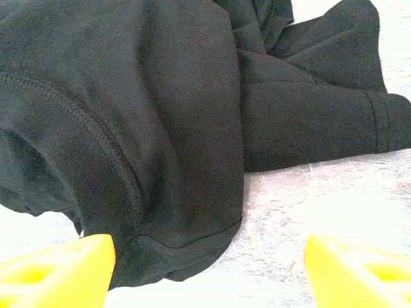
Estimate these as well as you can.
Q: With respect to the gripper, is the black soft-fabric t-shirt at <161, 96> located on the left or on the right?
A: Left
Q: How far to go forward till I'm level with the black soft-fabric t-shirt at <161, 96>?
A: 2.9 inches
